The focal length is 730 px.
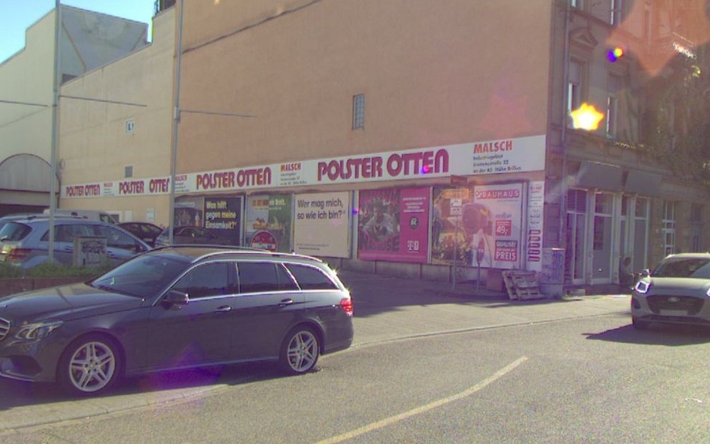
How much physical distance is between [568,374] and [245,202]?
87.5 ft

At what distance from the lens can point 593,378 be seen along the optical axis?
8.97 metres

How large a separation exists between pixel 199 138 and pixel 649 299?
27738mm

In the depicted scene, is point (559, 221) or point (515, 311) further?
point (559, 221)

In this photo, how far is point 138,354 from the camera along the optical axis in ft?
24.8

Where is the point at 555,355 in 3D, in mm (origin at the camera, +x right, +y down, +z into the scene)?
(2845, 1856, 10786)

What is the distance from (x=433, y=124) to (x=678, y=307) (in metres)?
12.5

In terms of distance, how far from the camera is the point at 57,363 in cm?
698

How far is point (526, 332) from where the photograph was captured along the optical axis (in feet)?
45.5

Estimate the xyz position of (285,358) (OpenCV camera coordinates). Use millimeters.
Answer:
(-885, 1650, 9079)

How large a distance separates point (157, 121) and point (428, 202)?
75.5 ft

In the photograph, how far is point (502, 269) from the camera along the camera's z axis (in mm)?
21012

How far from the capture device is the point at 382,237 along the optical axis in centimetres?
2702

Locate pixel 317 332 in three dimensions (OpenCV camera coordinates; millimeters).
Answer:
(-490, 1380, 9395)

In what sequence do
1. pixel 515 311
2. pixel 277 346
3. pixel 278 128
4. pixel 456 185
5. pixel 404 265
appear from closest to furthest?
pixel 277 346 < pixel 515 311 < pixel 456 185 < pixel 404 265 < pixel 278 128

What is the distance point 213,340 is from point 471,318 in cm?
837

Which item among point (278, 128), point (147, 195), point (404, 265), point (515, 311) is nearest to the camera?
point (515, 311)

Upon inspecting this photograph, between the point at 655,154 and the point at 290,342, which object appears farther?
the point at 655,154

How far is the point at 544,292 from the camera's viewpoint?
21168 mm

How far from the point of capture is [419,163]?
25.9m

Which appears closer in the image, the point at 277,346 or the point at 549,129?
the point at 277,346

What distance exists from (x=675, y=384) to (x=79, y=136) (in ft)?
167

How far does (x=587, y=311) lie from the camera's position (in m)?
18.3
